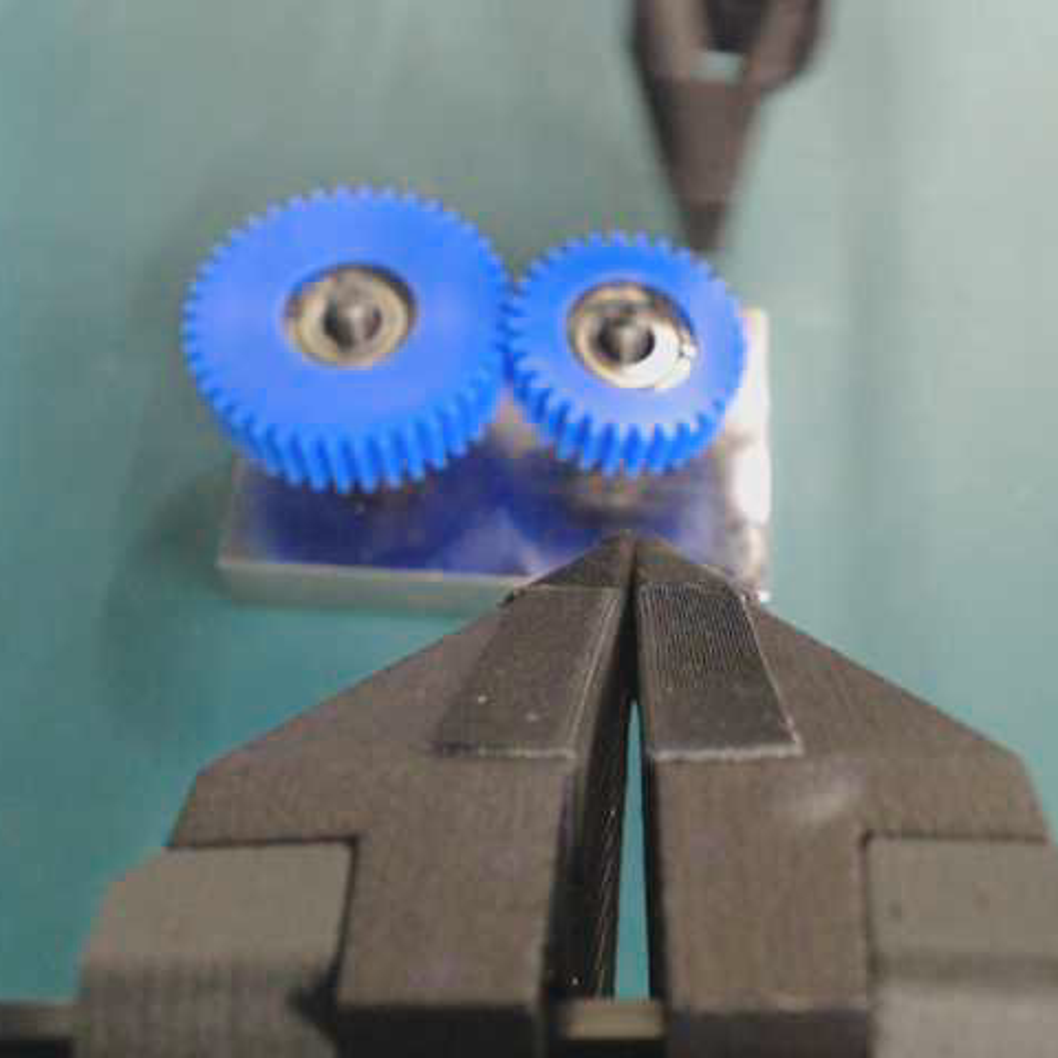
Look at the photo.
**Question:** width check, the larger blue gear at x=325, y=428 vs 0.03 m: is it wider
**Answer:** Yep.

**Question:** Width across the small gear at x=624, y=331, please.
**Answer:** About 0.059 m.

**Question:** Please report the distance between the lens and the larger blue gear at x=325, y=428.
**Answer:** About 0.325 m.

**Question:** i need the depth for the small gear at x=624, y=331
**Answer:** About 0.337 m.

